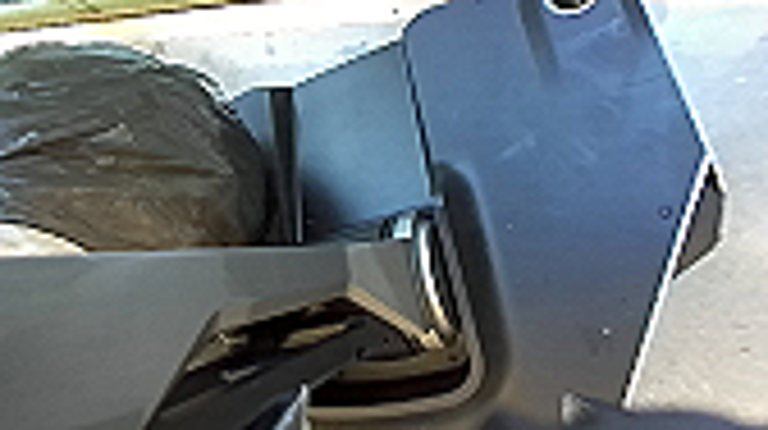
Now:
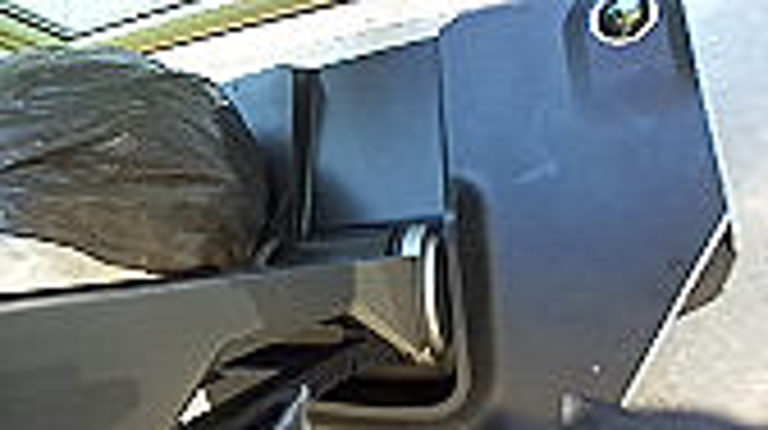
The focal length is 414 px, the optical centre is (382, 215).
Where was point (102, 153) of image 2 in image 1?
[98, 144]
